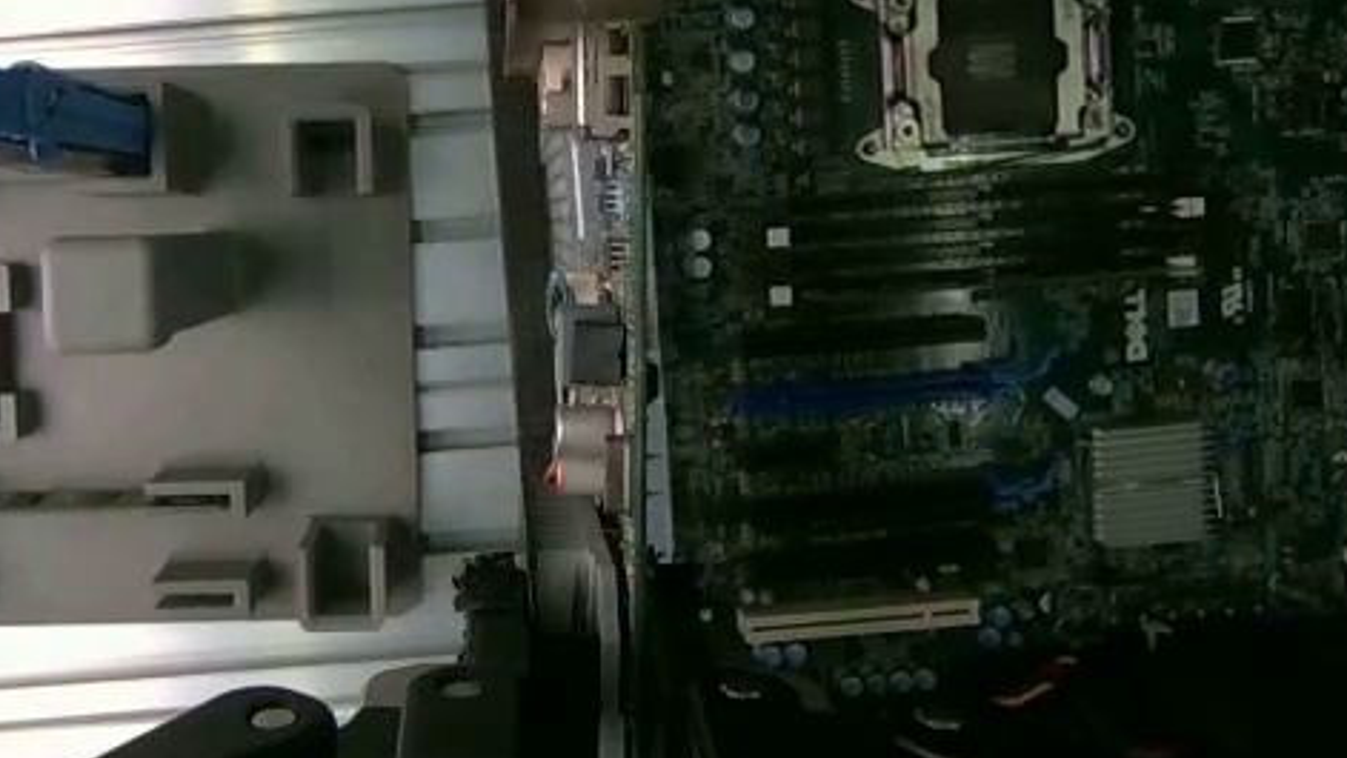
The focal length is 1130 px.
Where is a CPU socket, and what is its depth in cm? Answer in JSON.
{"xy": [993, 38], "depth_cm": 40.1}
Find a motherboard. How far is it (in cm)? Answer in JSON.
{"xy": [1008, 164], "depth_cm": 40.4}
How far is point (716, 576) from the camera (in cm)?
41.5
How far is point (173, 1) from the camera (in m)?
0.418
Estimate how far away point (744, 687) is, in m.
0.112
